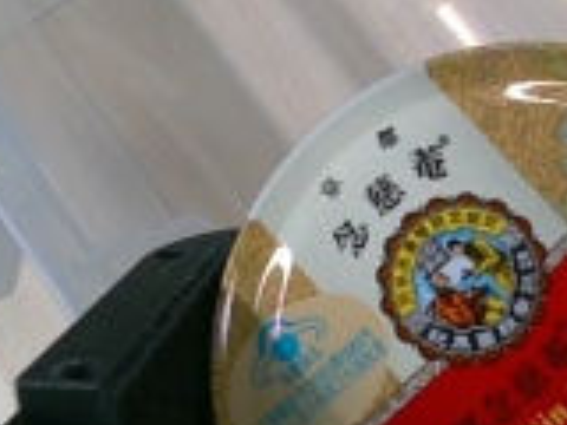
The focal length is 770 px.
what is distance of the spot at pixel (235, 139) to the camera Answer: The camera is 24.2 centimetres from the spot at pixel (235, 139).
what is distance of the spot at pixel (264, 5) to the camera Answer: The camera is 25.1 centimetres from the spot at pixel (264, 5).
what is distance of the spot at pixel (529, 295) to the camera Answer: The camera is 6.8 centimetres from the spot at pixel (529, 295).
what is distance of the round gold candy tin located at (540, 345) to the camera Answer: The camera is 6.7 centimetres from the round gold candy tin located at (540, 345).
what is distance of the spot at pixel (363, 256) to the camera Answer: The camera is 7.2 centimetres from the spot at pixel (363, 256).
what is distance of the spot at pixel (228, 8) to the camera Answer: The camera is 25.3 centimetres from the spot at pixel (228, 8).
